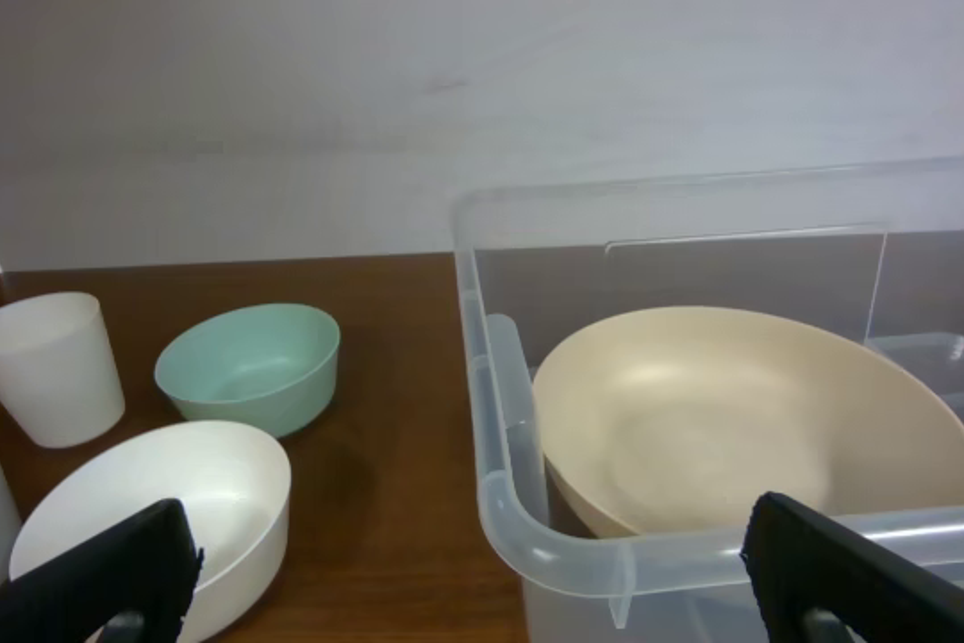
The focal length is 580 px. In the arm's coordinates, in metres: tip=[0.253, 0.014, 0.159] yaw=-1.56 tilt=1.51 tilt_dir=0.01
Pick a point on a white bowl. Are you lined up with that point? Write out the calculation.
White bowl: pixel (202, 463)
Spot straight below the gripper: below the image
Gap right in the image ≈ -0.156 m
Gap up in the image ≈ 0.170 m
Image right, in the arm's axes = (cos(yaw), sin(yaw)) = (cos(-1.56), sin(-1.56)) = (0.011, -1.000)
Image up, in the arm's axes = (-sin(yaw), cos(yaw)) = (1.000, 0.011)
Move = gap right * image right + gap up * image up = -0.156 * (0.011, -1.000) + 0.170 * (1.000, 0.011) = (0.168, 0.158) m
Goal = tip + move = (0.253, 0.014) + (0.168, 0.158) = (0.421, 0.172) m
Length of the move = sqrt(0.168^2 + 0.158^2) = 0.231 m
Lined up (within 0.02 m)? 0.231 >= 0.02, so no
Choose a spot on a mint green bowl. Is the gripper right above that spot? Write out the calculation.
Mint green bowl: pixel (247, 368)
Spot straight below the gripper: below the image
Gap right in the image ≈ -0.179 m
Gap up in the image ≈ 0.292 m
Image right, in the arm's axes = (cos(yaw), sin(yaw)) = (cos(-1.56), sin(-1.56)) = (0.011, -1.000)
Image up, in the arm's axes = (-sin(yaw), cos(yaw)) = (1.000, 0.011)
Move = gap right * image right + gap up * image up = -0.179 * (0.011, -1.000) + 0.292 * (1.000, 0.011) = (0.290, 0.182) m
Goal = tip + move = (0.253, 0.014) + (0.290, 0.182) = (0.543, 0.196) m
Length of the move = sqrt(0.290^2 + 0.182^2) = 0.342 m
Lined up (within 0.02 m)? 0.342 >= 0.02, so no
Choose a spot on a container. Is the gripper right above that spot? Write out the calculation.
Container: pixel (889, 249)
Spot straight below the gripper: below the image
Gap right in the image ≈ 0.274 m
Gap up in the image ≈ 0.296 m
Image right, in the arm's axes = (cos(yaw), sin(yaw)) = (cos(-1.56), sin(-1.56)) = (0.011, -1.000)
Image up, in the arm's axes = (-sin(yaw), cos(yaw)) = (1.000, 0.011)
Move = gap right * image right + gap up * image up = 0.274 * (0.011, -1.000) + 0.296 * (1.000, 0.011) = (0.299, -0.271) m
Goal = tip + move = (0.253, 0.014) + (0.299, -0.271) = (0.552, -0.257) m
Length of the move = sqrt(0.299^2 + (-0.271)^2) = 0.404 m
Lined up (within 0.02 m)? 0.404 >= 0.02, so no
